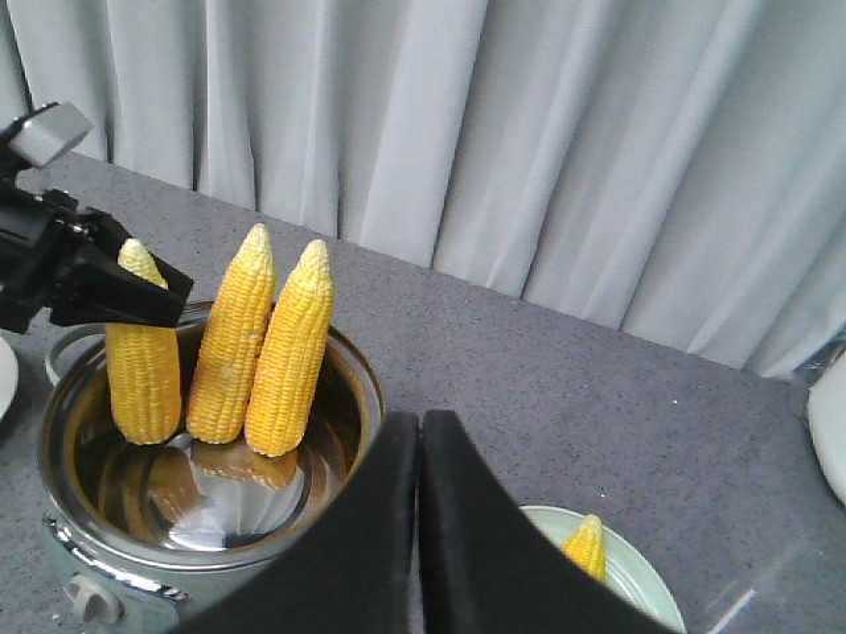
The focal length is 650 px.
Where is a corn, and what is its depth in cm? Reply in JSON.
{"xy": [295, 342], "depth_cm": 50.5}
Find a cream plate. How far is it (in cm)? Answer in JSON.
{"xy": [629, 575], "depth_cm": 54.4}
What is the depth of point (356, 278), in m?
0.801
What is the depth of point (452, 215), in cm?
79.4
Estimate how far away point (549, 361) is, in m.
0.742
